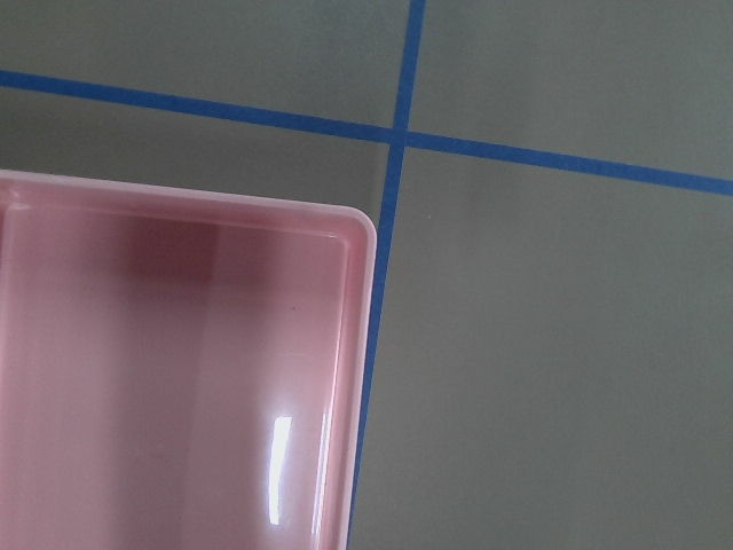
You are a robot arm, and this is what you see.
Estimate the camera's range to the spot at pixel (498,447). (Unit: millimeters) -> The camera is 369 mm from the spot at pixel (498,447).
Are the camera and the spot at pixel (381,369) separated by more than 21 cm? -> Yes
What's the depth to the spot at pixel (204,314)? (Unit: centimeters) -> Estimated at 35.4 cm.
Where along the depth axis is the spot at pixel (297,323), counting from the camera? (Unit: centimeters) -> The depth is 35.7 cm.
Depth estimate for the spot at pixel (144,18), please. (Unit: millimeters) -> That's 351 mm.
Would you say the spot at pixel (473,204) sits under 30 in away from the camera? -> Yes
